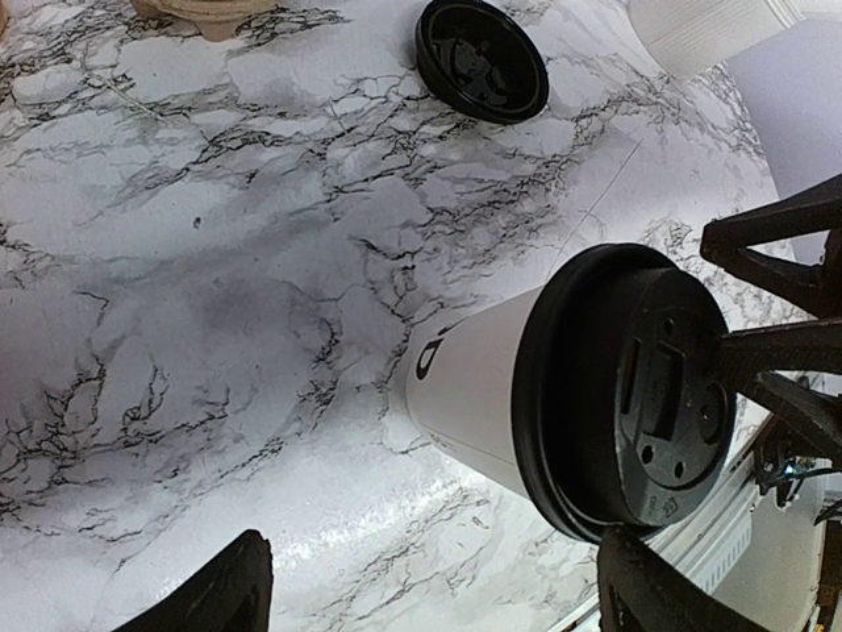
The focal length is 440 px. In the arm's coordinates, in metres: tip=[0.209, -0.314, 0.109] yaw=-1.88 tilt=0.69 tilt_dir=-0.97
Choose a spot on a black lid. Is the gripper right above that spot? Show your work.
Black lid: at (480, 65)
Going straight down, the gripper lands at: (329, 469)
Error right in the picture ≈ 0.087 m
Error up in the picture ≈ 0.225 m
Picture right, in the arm's axes = (cos(yaw), sin(yaw)) = (cos(-1.88), sin(-1.88)) = (-0.304, -0.953)
Picture up, in the arm's axes = (-sin(yaw), cos(yaw)) = (0.953, -0.304)
Move = error right × picture right + error up × picture up = 0.087 × (-0.304, -0.953) + 0.225 × (0.953, -0.304) = (0.188, -0.151) m
Target = tip + move = (0.209, -0.314) + (0.188, -0.151) = (0.397, -0.465) m
Length of the move = √(0.188² + (-0.151)²) = 0.241 m
Lined up (within 0.02 m)? 0.241 ≥ 0.02, so no
